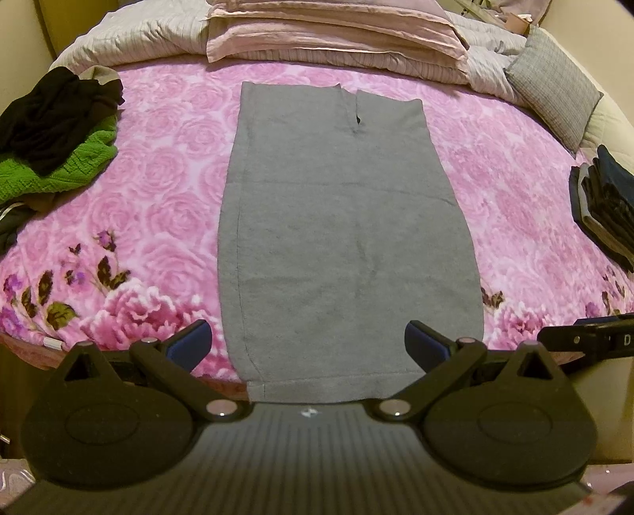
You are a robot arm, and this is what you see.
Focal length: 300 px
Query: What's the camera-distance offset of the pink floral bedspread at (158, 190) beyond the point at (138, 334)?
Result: 127mm.
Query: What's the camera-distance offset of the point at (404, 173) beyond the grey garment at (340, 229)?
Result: 81mm.
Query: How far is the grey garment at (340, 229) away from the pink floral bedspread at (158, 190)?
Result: 333mm.
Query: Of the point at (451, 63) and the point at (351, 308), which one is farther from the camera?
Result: The point at (451, 63).
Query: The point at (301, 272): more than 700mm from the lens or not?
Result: Nope.
